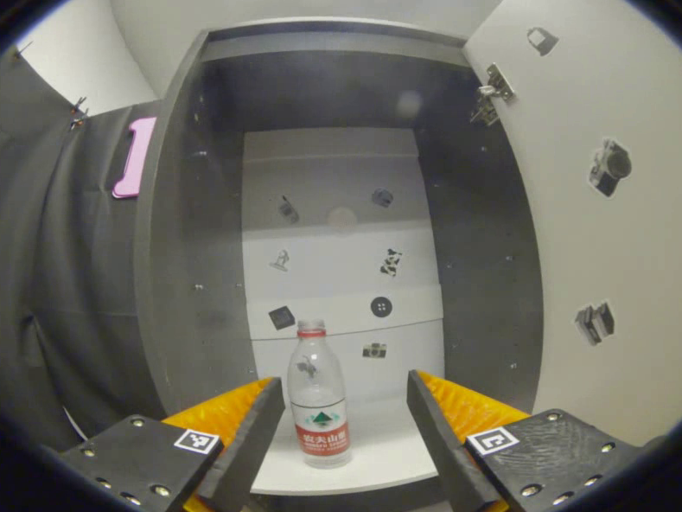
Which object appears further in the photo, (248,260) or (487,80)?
(248,260)

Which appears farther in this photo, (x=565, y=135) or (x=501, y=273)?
(x=501, y=273)

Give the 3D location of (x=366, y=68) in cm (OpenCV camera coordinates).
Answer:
(3.5, -29.0, 29.7)

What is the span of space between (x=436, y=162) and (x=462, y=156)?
0.10 meters

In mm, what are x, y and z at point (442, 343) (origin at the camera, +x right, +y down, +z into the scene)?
(207, 208, 516)

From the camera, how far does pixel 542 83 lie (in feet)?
0.54

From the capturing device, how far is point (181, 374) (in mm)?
192

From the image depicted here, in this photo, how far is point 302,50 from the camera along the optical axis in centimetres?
24.5

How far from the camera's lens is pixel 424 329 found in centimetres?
51.6

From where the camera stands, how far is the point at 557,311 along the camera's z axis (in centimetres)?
22.0

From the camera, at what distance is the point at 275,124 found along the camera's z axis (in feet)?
1.65

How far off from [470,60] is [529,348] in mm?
446

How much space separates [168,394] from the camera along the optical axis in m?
0.17

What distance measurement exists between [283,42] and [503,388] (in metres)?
0.62

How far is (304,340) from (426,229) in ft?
1.22

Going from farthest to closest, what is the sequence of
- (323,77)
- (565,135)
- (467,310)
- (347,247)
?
1. (347,247)
2. (467,310)
3. (323,77)
4. (565,135)

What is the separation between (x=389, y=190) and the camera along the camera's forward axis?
550 millimetres

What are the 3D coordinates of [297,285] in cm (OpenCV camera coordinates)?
(-8.0, 6.3, 50.5)

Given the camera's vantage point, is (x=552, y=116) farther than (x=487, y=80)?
No

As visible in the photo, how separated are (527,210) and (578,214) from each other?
91mm

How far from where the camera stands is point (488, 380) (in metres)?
0.36

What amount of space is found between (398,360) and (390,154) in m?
0.49

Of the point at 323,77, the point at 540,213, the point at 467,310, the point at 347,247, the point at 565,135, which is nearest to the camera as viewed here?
the point at 565,135
